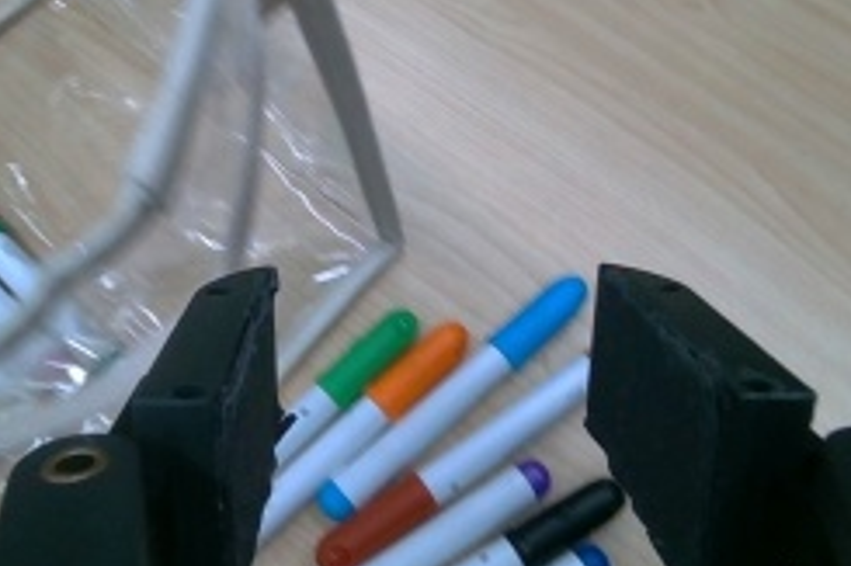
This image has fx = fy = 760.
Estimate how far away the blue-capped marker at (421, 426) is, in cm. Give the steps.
True size ≈ 13.4 cm
Endpoints: (325, 513), (581, 283)
Size in the image = √((581 - 325)² + (513 - 283)²) = 344 px
Distance = focal length · true size / size in the image = 760 · 13.4 / 344 = 29.6 cm
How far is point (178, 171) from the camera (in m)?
0.120
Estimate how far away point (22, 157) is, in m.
0.355
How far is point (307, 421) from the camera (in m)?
0.286
